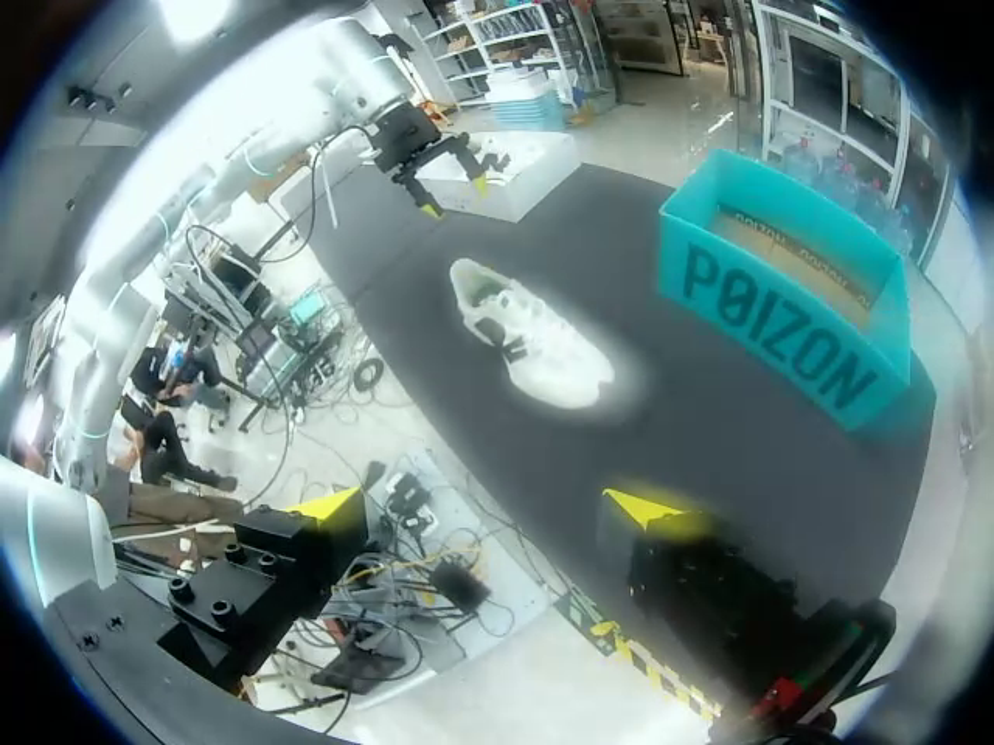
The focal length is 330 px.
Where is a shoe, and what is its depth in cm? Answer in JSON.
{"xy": [538, 332], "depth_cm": 41.6}
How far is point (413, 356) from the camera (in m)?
0.584
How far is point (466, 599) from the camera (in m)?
0.907
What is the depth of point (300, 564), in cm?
6.6
